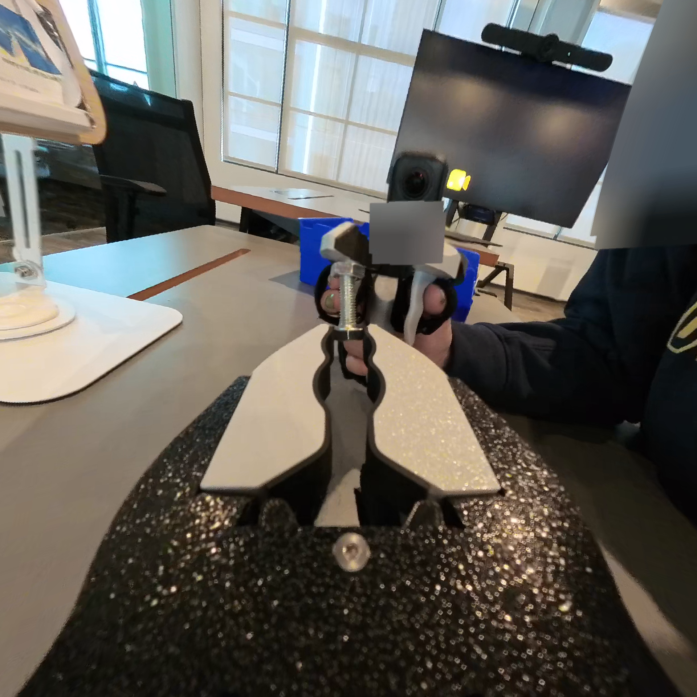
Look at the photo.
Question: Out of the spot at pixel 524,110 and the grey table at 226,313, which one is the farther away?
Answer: The spot at pixel 524,110.

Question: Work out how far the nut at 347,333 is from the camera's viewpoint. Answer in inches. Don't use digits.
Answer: Five inches.

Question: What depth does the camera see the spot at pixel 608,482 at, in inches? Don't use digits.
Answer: Ten inches.

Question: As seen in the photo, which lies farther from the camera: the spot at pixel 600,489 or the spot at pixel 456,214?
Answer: The spot at pixel 456,214.

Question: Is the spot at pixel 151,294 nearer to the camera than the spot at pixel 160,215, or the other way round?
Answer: The spot at pixel 151,294.

